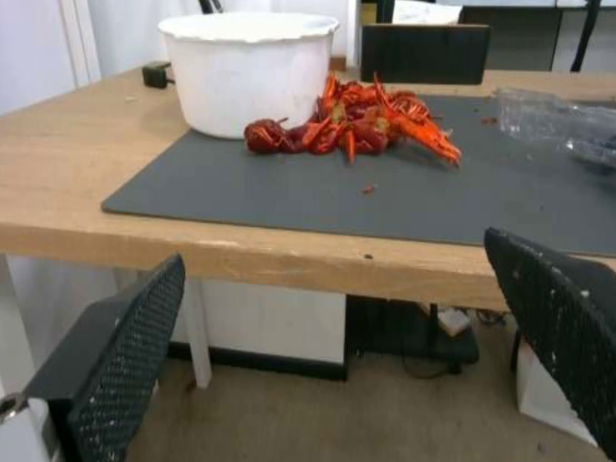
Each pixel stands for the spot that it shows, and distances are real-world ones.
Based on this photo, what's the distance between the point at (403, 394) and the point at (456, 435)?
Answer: Straight line: 0.17 meters.
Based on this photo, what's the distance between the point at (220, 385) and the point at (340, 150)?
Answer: Straight line: 0.93 meters.
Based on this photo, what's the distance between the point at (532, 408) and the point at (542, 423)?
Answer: Straight line: 0.04 meters.
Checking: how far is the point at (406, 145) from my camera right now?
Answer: 0.42 meters or so.
